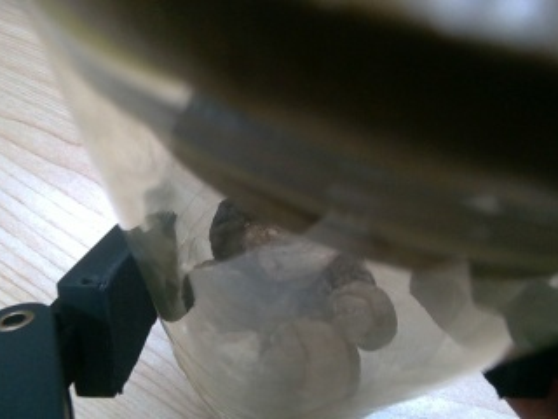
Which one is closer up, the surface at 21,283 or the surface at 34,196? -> the surface at 21,283
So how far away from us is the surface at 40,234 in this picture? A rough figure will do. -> approx. 170 mm
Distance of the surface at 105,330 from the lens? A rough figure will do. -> approx. 66 mm
